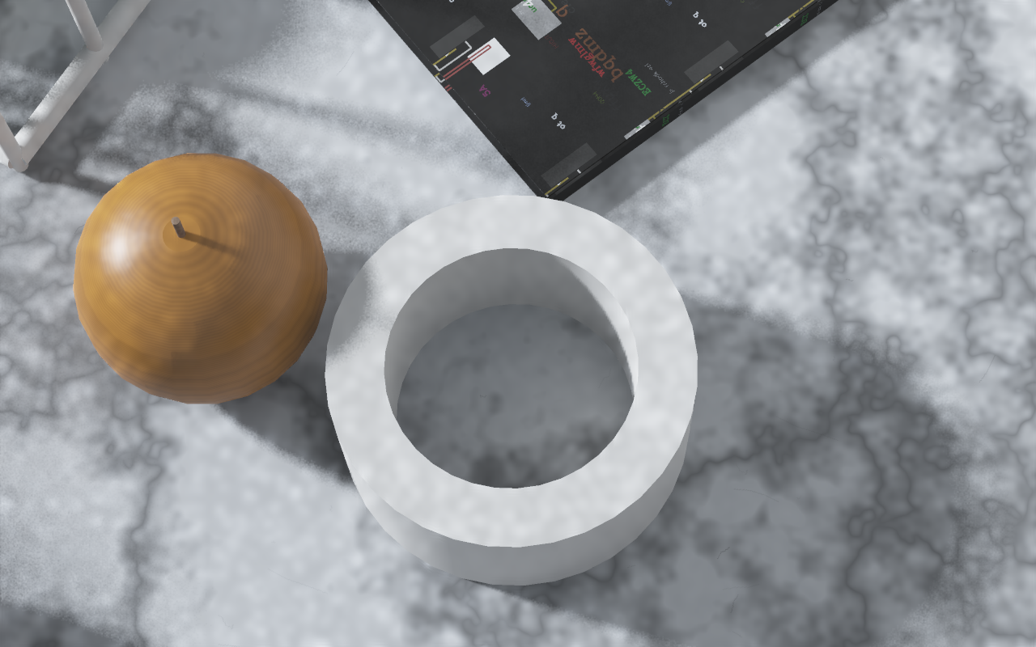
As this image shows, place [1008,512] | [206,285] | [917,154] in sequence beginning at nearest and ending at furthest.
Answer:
[206,285] → [1008,512] → [917,154]

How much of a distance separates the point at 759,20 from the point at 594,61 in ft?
0.189

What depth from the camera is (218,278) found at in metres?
0.629

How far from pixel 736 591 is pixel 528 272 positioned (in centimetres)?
11.8

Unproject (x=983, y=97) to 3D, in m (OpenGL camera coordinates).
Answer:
(0.156, 0.076, -0.719)

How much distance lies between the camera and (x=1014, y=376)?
2.246 ft

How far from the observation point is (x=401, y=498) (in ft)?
2.054

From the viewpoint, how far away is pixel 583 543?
2.073 ft

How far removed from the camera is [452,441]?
26.85 inches

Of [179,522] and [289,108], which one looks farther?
[289,108]

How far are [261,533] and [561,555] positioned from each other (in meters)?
0.100

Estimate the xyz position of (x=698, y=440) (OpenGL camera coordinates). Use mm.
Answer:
(57, -37, -680)

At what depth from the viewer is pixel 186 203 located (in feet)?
2.085

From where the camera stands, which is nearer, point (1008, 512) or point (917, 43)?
point (1008, 512)

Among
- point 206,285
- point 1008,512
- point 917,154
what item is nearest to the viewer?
point 206,285

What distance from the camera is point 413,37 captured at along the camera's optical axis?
72.2 centimetres

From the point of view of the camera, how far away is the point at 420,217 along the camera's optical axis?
0.709 m

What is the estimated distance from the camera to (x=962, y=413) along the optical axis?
2.234 feet

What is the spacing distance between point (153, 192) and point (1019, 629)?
0.295m

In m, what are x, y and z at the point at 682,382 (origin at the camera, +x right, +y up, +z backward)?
(0.049, -0.018, -0.636)

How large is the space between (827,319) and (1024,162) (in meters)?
0.087

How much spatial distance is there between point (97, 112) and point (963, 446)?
0.308m
